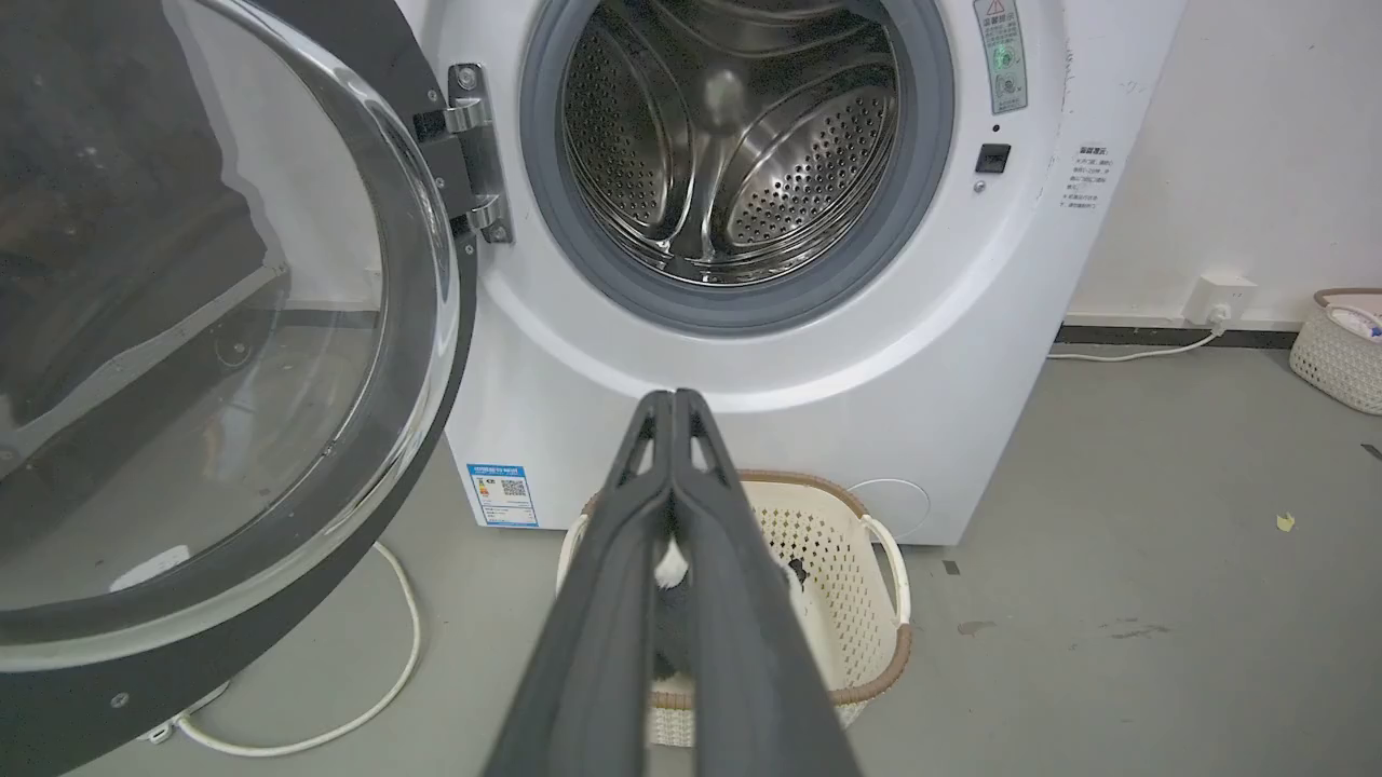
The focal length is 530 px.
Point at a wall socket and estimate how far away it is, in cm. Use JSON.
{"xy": [1221, 289], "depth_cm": 94.6}
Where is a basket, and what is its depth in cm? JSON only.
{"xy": [817, 525], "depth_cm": 57.8}
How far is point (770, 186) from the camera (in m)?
0.449
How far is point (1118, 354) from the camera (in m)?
1.031
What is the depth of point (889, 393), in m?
0.513
